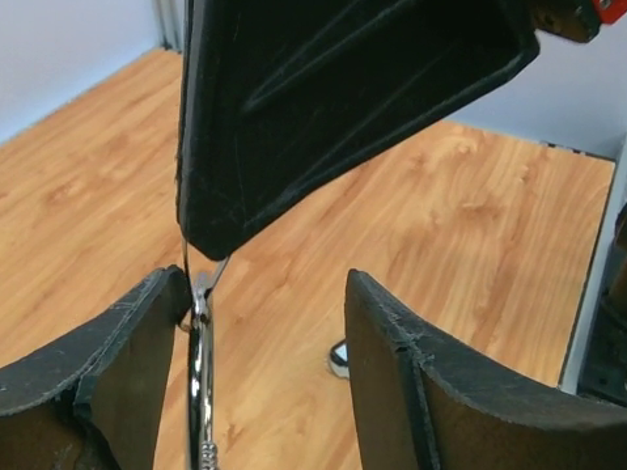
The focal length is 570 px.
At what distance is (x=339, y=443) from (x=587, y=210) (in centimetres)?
38.4

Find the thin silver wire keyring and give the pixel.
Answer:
[197, 368]

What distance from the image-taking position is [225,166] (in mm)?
115

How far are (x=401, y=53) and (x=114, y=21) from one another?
0.868 meters

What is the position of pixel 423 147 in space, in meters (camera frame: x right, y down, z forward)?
(0.135, -0.110, 0.717)

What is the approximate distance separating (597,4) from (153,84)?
0.824 m

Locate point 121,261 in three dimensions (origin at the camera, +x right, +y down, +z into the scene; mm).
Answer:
(-199, 27, 568)

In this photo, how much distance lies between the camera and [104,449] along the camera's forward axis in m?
0.077

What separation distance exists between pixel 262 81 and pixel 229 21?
13 millimetres

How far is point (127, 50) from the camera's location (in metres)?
0.898

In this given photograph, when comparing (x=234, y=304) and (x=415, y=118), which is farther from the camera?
(x=234, y=304)

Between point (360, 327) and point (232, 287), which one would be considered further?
point (232, 287)

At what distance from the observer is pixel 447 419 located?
70mm

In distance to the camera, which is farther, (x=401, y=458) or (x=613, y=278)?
(x=613, y=278)

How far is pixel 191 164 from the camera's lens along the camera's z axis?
0.113 m

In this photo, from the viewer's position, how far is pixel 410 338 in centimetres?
10.0

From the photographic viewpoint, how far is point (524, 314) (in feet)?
1.726

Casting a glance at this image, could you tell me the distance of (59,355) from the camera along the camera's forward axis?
0.284 ft
